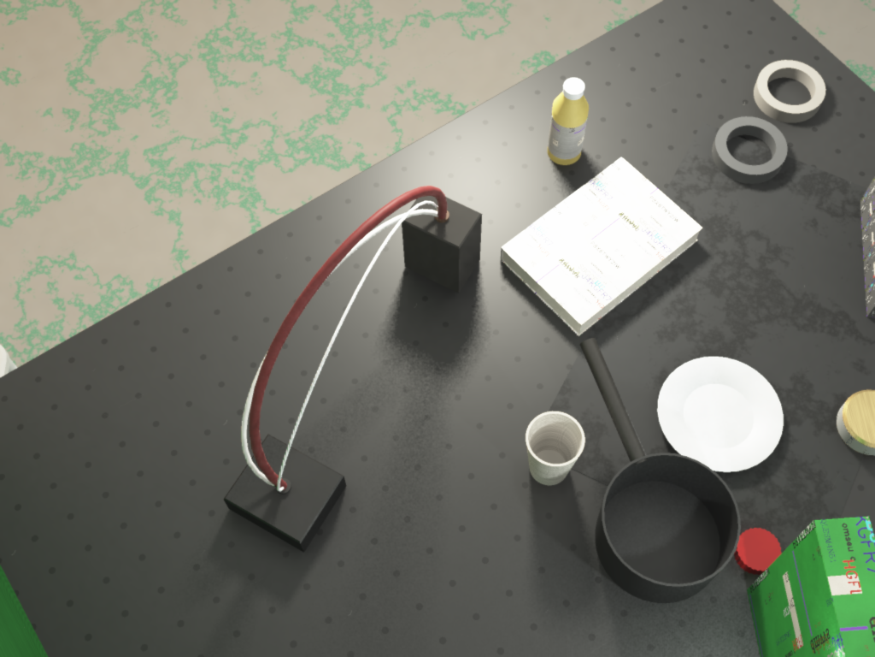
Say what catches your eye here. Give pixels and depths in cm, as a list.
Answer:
- pot [660,512]: 145.6 cm
- cup [553,446]: 148.7 cm

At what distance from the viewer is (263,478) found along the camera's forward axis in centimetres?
141.9

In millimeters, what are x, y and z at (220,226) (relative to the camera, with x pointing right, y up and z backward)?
(-544, 256, -2764)

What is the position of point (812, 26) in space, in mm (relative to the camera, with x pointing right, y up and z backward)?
(1032, 830, -3042)

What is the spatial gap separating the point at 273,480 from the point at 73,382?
0.36 metres

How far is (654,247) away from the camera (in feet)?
5.27

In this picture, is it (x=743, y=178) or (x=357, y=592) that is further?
(x=743, y=178)

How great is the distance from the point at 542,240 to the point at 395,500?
438mm

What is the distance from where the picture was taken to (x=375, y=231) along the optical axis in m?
1.46

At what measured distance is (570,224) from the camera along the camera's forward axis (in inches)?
64.02

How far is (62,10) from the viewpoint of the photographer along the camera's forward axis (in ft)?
10.16

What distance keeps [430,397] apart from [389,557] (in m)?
0.23

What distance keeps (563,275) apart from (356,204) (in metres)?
0.34

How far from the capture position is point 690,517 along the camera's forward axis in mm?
1453

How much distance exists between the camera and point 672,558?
142.8 cm

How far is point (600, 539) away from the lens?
1392 mm

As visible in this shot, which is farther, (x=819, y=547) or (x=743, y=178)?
(x=743, y=178)

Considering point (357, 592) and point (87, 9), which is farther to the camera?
point (87, 9)
